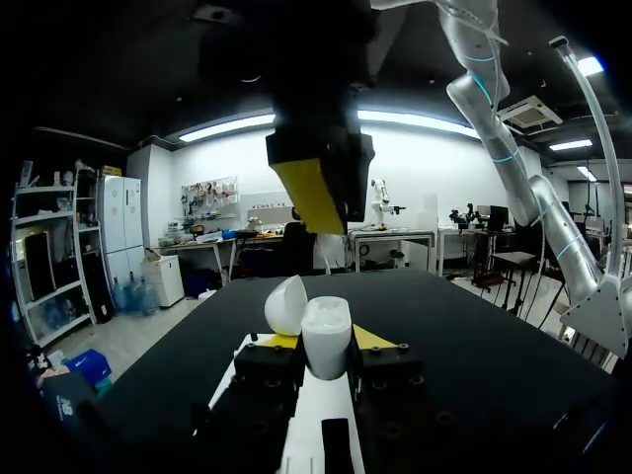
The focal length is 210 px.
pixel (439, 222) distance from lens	3.14 meters.
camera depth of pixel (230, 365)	0.23 meters.
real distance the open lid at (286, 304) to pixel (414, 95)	3.66 meters.
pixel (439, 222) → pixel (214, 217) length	3.69 meters.
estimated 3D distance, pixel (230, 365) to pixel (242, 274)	2.57 meters.
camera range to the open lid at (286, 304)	0.10 meters.
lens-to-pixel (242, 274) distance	2.58 meters.
